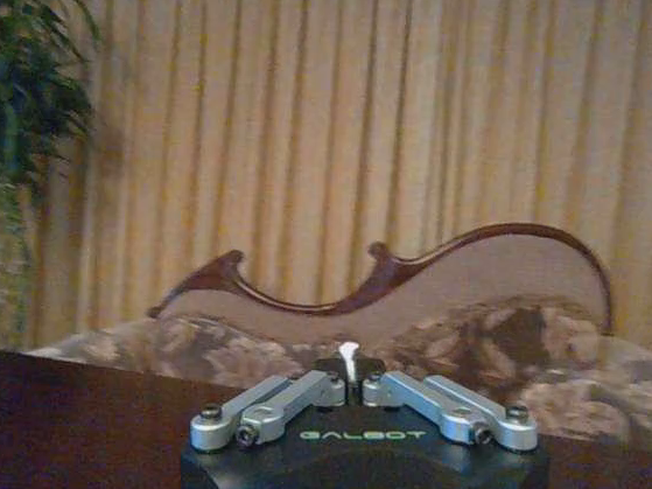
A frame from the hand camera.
Q: how far away is the spot at (12, 126) from the camera in this shot
A: 1.71 metres
Q: How far away from the viewer does the spot at (570, 41) sit?
A: 2.05 metres
Q: Tell me which of the spot at (23, 34) and the spot at (128, 145) is more distant from the lens.
A: the spot at (128, 145)
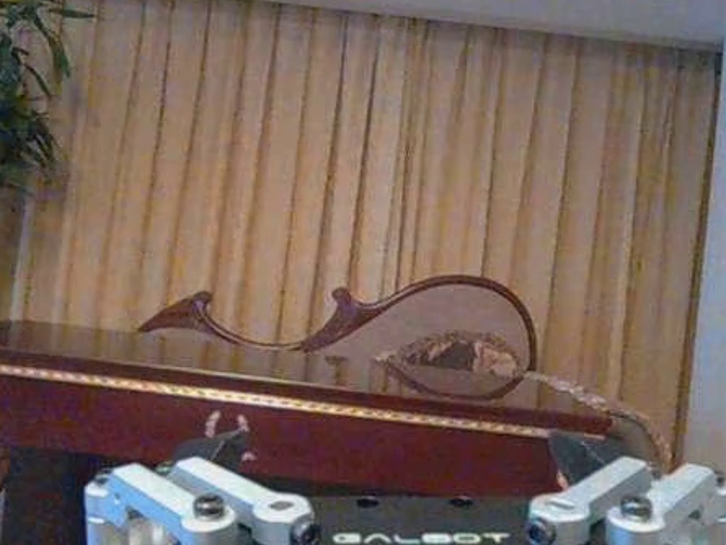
Q: how far away is the spot at (405, 379) from the camera in this shot
A: 1.17 metres
Q: How far away from the viewer does the spot at (684, 103) sit?
A: 3.18 metres
